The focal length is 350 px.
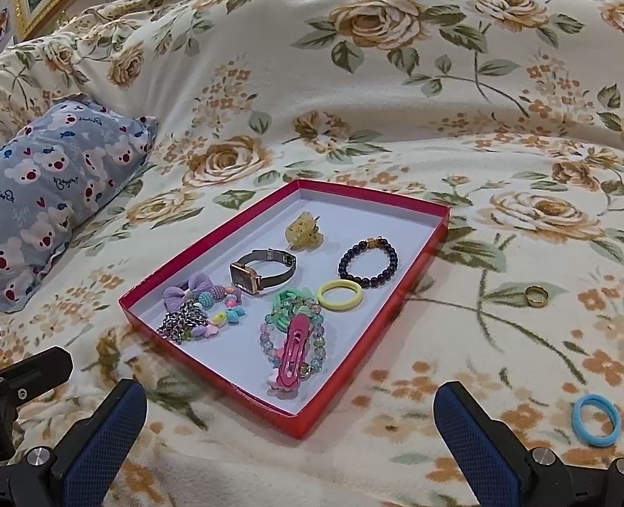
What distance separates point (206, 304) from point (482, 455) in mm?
269

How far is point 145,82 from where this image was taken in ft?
2.31

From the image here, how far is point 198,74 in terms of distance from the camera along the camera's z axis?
2.109ft

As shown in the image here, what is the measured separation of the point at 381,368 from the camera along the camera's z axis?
0.743ft

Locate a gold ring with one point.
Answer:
[535, 296]

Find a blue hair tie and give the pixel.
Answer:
[596, 419]

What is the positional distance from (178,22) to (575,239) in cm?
84.7

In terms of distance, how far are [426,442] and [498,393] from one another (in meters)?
0.06

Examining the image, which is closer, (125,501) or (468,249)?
(125,501)

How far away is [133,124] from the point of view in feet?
2.34

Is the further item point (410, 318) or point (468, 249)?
point (468, 249)

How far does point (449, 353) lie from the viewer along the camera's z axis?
0.735ft

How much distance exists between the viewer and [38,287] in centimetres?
46.5

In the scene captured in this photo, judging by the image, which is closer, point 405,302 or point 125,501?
point 125,501

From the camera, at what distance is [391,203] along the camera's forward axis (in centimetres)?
40.2

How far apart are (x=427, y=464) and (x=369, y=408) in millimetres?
54

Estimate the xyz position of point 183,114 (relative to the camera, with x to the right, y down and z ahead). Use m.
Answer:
(-0.275, -0.308, 0.680)

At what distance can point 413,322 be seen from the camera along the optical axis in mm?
259

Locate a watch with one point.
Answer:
(260,270)

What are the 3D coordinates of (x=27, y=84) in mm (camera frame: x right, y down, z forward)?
(-723, -468, 597)

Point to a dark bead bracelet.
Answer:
[368,258]

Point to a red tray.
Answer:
[145,309]

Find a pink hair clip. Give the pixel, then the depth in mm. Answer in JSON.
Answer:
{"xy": [295, 354], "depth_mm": 234}
